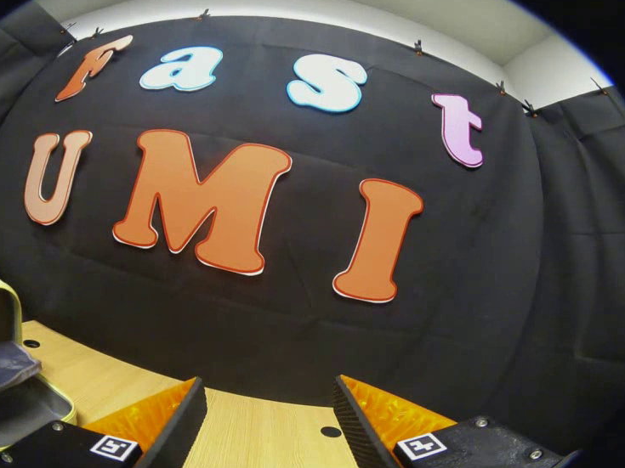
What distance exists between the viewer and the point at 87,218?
19.63 inches

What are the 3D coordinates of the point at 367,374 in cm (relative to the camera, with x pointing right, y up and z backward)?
(15.7, -39.8, -60.8)

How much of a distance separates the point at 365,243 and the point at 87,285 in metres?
0.69

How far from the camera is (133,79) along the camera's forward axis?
1.778 ft

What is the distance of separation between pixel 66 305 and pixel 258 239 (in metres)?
0.58

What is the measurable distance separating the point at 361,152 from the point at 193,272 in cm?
49.1

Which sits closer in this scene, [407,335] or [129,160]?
[129,160]

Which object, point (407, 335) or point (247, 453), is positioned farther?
point (407, 335)

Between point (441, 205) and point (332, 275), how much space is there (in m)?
0.35

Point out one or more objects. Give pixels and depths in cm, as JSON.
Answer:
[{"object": "wooden table", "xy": [272, 449], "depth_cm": 38.8}]

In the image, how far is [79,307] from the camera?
0.50m

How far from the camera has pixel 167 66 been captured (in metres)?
0.57

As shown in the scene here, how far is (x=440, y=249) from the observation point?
0.64 m

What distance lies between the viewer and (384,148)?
62.8cm

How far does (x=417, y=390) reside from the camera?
62.4cm

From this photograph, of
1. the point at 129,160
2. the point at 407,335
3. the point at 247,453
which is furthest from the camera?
the point at 407,335

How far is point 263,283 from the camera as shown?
561mm

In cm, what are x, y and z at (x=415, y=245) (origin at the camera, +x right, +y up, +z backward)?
(24.8, -2.7, -62.5)
